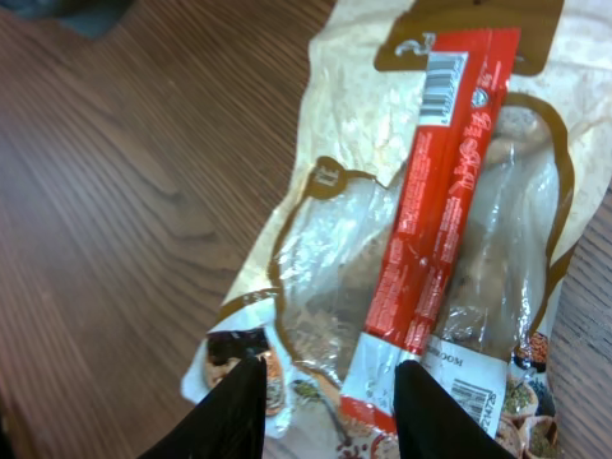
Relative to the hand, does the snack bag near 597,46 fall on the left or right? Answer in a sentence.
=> The side of the gripper that the snack bag near 597,46 is on is the right.
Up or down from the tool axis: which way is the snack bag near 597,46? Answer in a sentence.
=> To aim directly at the snack bag near 597,46, the end effector must shift, in its own frame, up.
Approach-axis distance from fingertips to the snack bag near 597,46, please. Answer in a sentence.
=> Ignoring sideways offset, the snack bag near 597,46 is ahead of the fingertips along the approach axis by 10.4cm.
